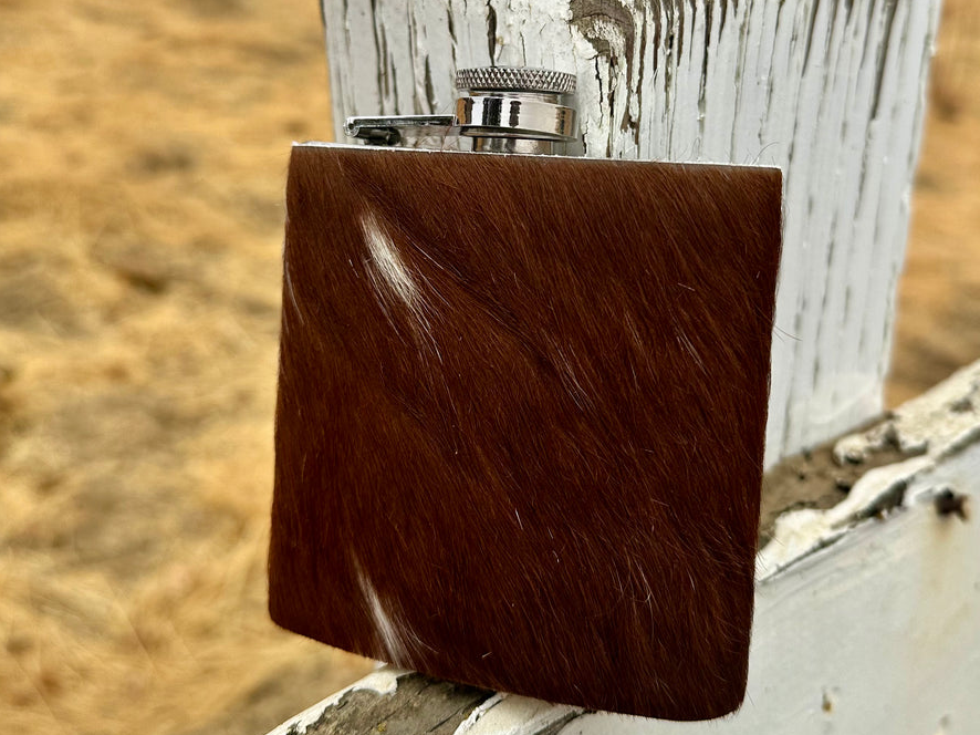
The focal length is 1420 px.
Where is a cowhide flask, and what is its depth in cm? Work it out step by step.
Position in the image: (528, 420)
Endpoints: (469, 130), (591, 705)
Size in the image = sqrt((591 - 469)^2 + (705 - 130)^2) = 588 px
True size: about 10.7 cm
Depth = focal length * true size / size in the image = 1420 * 10.7 / 588 = 25.8 cm
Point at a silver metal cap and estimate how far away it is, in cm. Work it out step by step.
Position in the image: (517, 80)
Endpoints: (457, 76), (576, 82)
Size in the image = sqrt((576 - 457)^2 + (82 - 76)^2) = 119 px
True size: about 2.2 cm
Depth = focal length * true size / size in the image = 1420 * 2.2 / 119 = 26.3 cm
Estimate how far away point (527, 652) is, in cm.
26.3
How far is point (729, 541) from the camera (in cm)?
25.6
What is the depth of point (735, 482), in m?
0.254
